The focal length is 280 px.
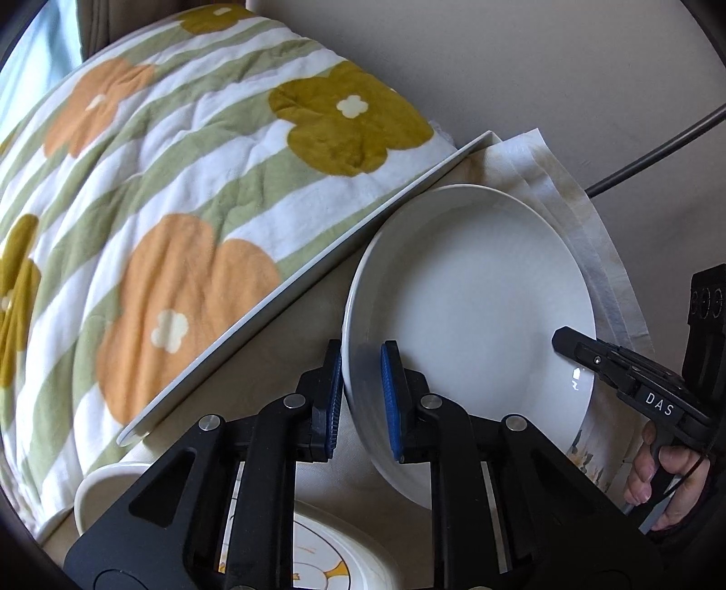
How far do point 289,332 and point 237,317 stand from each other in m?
0.192

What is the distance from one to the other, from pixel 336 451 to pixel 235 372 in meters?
0.062

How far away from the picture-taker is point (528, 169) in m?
0.143

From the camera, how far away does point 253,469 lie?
0.166ft

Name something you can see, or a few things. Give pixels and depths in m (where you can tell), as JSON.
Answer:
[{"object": "white board", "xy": [318, 277]}, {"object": "white cup", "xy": [105, 495]}, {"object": "large plain white plate", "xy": [472, 291], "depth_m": 0.157}, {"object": "patterned plate", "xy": [327, 554]}, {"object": "flowered striped blanket", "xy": [182, 191], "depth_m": 0.307}]

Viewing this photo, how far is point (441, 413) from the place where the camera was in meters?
0.072

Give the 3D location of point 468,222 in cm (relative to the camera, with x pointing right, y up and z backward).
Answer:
(6.1, 3.3, -15.2)

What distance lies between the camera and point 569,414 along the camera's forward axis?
12.9 centimetres

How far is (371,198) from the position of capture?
376 mm

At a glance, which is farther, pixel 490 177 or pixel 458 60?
pixel 458 60

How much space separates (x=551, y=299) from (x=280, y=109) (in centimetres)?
44.5

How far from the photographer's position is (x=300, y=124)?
0.378 metres

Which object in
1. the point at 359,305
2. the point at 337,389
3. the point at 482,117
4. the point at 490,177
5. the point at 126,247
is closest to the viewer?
the point at 337,389

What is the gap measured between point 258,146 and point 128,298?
27.4cm

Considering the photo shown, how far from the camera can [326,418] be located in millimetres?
74

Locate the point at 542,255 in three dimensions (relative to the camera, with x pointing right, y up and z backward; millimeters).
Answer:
(123, 16, -164)

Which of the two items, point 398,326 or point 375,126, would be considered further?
point 375,126

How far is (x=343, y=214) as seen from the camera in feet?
1.166
